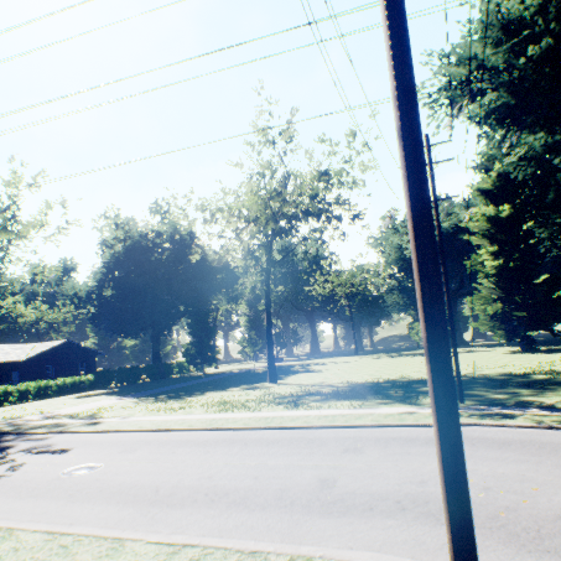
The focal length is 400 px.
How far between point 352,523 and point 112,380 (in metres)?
50.0

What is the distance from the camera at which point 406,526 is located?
6248mm

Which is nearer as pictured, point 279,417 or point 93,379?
point 279,417

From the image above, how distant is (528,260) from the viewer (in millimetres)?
45807

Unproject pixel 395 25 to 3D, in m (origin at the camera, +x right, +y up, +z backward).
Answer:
(1.04, 2.29, -3.84)

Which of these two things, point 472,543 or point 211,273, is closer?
point 472,543

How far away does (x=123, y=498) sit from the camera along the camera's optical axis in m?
8.84

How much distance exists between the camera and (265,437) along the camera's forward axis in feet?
45.0

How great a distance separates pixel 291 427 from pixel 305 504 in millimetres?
7347

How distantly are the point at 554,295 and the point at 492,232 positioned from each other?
31.6 feet

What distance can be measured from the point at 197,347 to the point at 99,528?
5625 centimetres

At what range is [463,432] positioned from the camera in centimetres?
1192

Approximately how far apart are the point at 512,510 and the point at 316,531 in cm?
336

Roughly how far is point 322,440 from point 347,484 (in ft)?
13.9

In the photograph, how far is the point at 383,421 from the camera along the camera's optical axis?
555 inches

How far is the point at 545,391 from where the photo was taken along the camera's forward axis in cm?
1766

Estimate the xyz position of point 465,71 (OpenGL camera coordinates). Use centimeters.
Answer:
(1389, 1553, -3155)

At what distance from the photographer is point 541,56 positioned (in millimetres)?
26497

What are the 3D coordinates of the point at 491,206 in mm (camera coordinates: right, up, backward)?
(23887, 8120, -46212)

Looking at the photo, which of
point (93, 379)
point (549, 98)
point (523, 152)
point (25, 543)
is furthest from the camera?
point (93, 379)

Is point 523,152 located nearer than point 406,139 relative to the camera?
No

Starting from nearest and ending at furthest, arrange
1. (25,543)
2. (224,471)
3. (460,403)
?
(25,543), (224,471), (460,403)

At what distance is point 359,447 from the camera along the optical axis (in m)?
11.3
